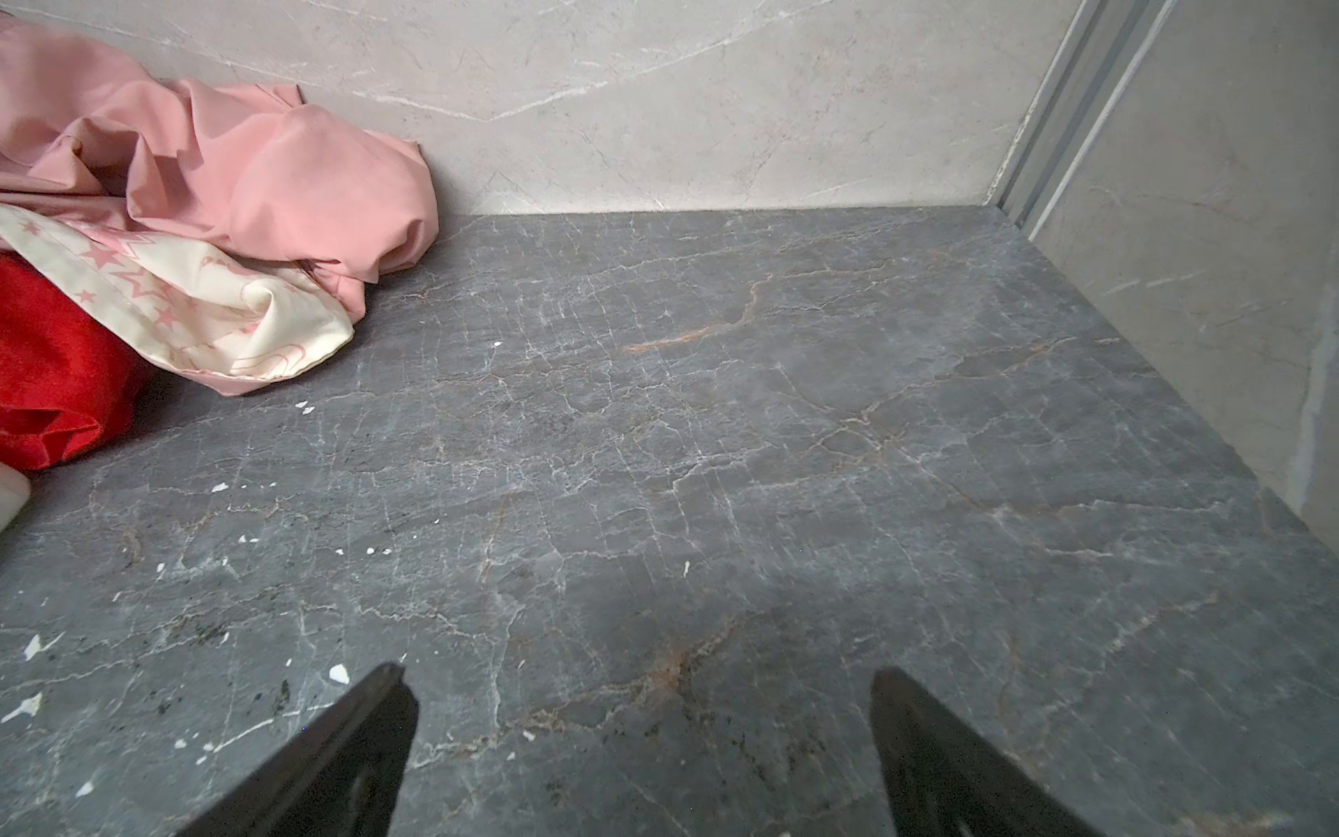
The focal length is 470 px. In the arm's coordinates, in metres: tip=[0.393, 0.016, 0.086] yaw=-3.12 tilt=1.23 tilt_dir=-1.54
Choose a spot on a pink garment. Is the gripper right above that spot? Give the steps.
Pink garment: at (234, 167)
Where the gripper would land: (642, 764)
Error right in the picture ≈ -0.244 m
Error up in the picture ≈ 0.273 m
Picture right, in the arm's axes = (cos(yaw), sin(yaw)) = (cos(-3.12), sin(-3.12)) = (-1.000, -0.022)
Picture up, in the arm's axes = (-sin(yaw), cos(yaw)) = (0.022, -1.000)
Move = error right × picture right + error up × picture up = -0.244 × (-1.000, -0.022) + 0.273 × (0.022, -1.000) = (0.250, -0.268) m
Goal = tip + move = (0.393, 0.016) + (0.250, -0.268) = (0.643, -0.252) m
Distance to move = √(0.250² + (-0.268)²) = 0.367 m
Lined up (within 0.02 m)? 0.367 ≥ 0.02, so no
